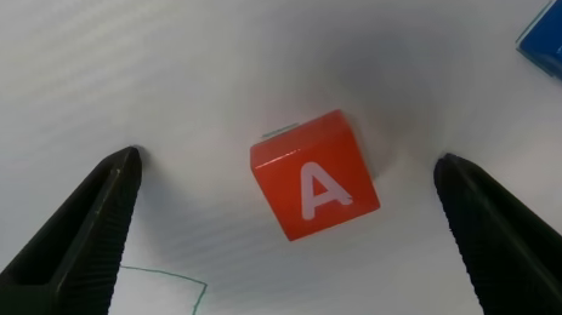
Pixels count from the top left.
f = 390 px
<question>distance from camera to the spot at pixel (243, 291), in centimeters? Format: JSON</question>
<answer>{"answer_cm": 14.7}</answer>
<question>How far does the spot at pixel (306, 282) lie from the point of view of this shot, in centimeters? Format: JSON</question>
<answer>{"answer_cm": 14.7}</answer>
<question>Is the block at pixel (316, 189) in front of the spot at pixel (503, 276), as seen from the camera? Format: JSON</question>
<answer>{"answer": false}</answer>
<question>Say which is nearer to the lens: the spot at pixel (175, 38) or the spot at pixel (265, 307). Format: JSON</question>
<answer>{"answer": "spot at pixel (175, 38)"}</answer>
